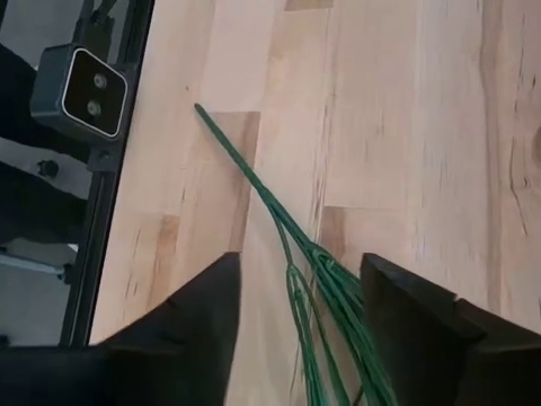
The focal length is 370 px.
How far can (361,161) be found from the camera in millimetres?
202

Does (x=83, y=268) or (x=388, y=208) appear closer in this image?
(x=388, y=208)

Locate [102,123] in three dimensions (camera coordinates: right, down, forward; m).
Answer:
(-0.106, -0.050, 0.229)

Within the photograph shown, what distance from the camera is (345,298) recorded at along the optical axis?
185 millimetres

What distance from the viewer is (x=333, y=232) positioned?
19.8 cm

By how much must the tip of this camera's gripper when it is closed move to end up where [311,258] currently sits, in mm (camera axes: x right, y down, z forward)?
(11, 11, 88)

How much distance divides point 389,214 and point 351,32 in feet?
0.373

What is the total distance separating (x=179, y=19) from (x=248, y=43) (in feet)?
0.200

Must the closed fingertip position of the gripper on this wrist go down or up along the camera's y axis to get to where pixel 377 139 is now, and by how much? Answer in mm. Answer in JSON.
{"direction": "up", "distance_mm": 54}

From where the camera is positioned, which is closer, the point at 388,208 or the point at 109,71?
the point at 388,208

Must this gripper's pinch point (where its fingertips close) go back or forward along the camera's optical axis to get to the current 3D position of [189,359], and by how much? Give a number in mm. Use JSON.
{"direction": "back", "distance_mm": 50}

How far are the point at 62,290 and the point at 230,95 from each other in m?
1.291

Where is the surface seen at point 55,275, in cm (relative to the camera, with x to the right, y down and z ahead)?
(-75.5, 25.5, 127.6)

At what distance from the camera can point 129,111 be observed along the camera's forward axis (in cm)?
25.1

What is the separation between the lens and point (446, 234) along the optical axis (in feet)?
0.595

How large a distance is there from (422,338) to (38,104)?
9.01 inches

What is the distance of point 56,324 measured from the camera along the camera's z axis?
48.59 inches

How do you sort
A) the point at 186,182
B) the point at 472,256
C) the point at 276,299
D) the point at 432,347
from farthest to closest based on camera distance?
1. the point at 186,182
2. the point at 276,299
3. the point at 472,256
4. the point at 432,347

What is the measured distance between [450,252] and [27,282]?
1.502 meters

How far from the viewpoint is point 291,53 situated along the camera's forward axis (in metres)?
0.229

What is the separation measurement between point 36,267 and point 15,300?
0.568 ft

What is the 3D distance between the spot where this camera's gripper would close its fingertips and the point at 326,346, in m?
0.096

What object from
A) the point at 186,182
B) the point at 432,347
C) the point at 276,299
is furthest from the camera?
the point at 186,182

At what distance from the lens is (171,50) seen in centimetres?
25.7

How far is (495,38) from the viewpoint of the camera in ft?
0.638

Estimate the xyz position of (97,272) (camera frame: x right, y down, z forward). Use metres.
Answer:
(-0.113, 0.045, 0.237)

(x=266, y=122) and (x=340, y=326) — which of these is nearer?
(x=340, y=326)
